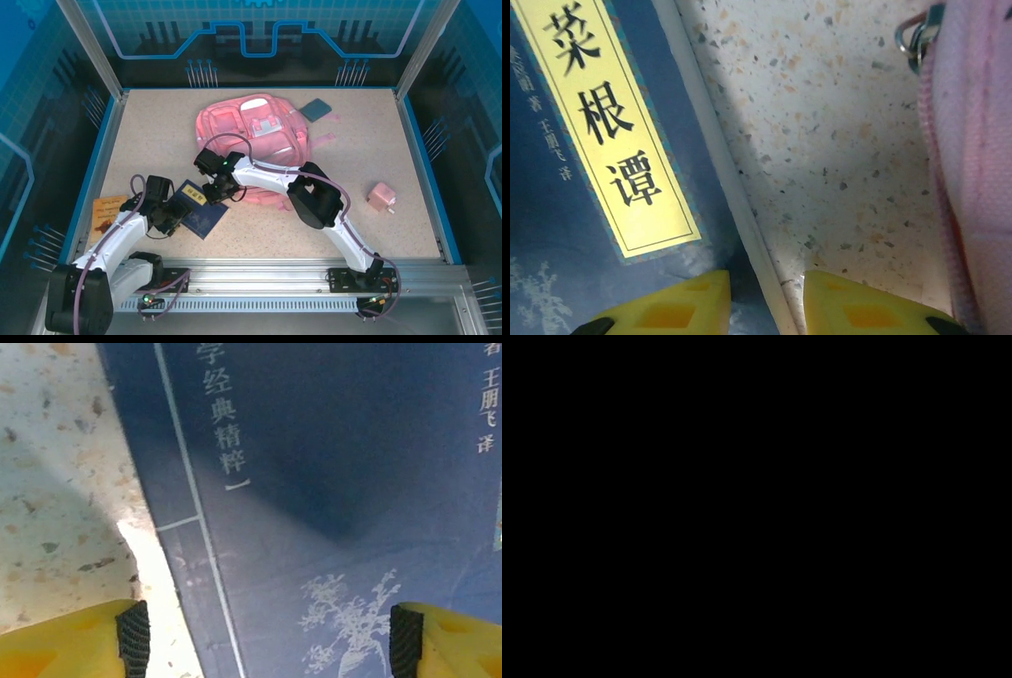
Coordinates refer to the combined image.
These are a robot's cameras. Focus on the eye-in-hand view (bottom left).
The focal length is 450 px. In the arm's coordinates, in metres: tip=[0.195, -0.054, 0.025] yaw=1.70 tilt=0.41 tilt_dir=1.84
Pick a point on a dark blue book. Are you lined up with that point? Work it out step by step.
Dark blue book: at (354, 412)
Going straight down, the gripper lands at: (252, 598)
Error right in the image ≈ 0.022 m
Error up in the image ≈ 0.040 m
Image right, in the arm's axes = (cos(yaw), sin(yaw)) = (cos(1.70), sin(1.70)) = (-0.129, 0.992)
Image up, in the arm's axes = (-sin(yaw), cos(yaw)) = (-0.992, -0.129)
Move = error right × image right + error up × image up = 0.022 × (-0.129, 0.992) + 0.040 × (-0.992, -0.129) = (-0.043, 0.017) m
Target = tip + move = (0.195, -0.054) + (-0.043, 0.017) = (0.152, -0.037) m
Length of the move = √((-0.043)² + 0.017²) = 0.046 m
Lined up (within 0.02 m)? 0.046 ≥ 0.02, so no
